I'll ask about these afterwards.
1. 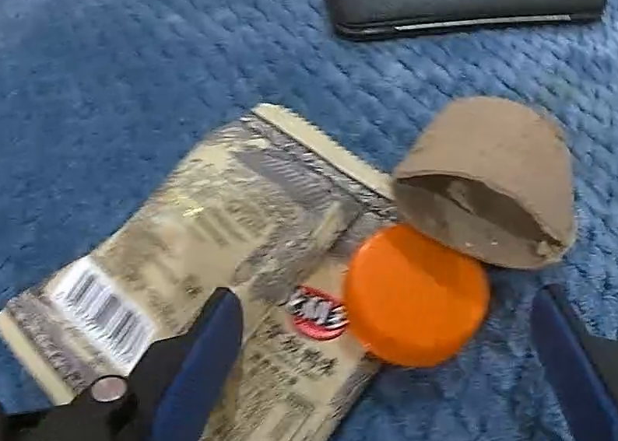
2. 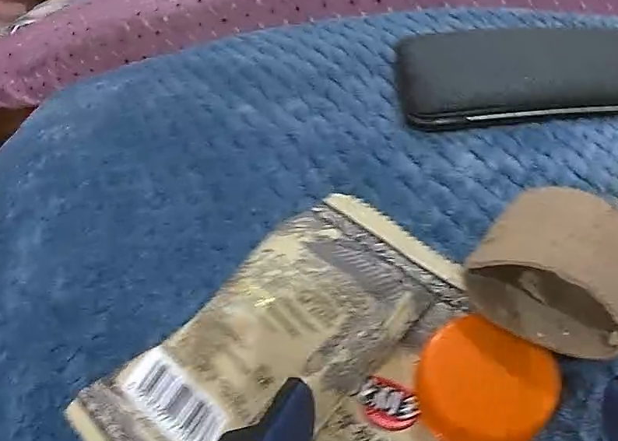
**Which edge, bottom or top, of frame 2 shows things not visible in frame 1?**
top

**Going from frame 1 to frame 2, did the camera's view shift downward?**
no

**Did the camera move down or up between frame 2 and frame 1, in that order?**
down

